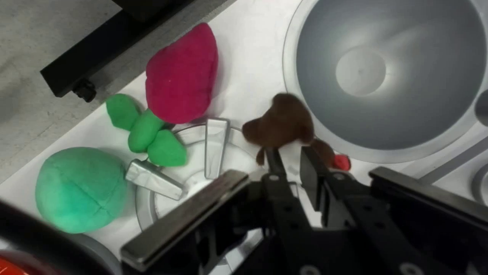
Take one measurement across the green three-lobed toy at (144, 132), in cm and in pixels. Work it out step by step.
Actual span ~ 8.2 cm
Opposite edges: (114, 95), (172, 166)
Span in pixels = sqrt((172 - 114)**2 + (166 - 95)**2) = 92 px
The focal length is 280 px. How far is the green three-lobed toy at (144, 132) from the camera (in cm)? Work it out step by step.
Depth = focal length * actual span / span in pixels = 280 * 8.2 / 92 = 25.0 cm
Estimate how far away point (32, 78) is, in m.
0.762
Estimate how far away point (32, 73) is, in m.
0.762
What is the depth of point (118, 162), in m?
0.233
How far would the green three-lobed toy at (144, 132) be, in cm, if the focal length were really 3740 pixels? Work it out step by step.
Depth = focal length * actual span / span in pixels = 3740 * 8.2 / 92 = 333.3 cm
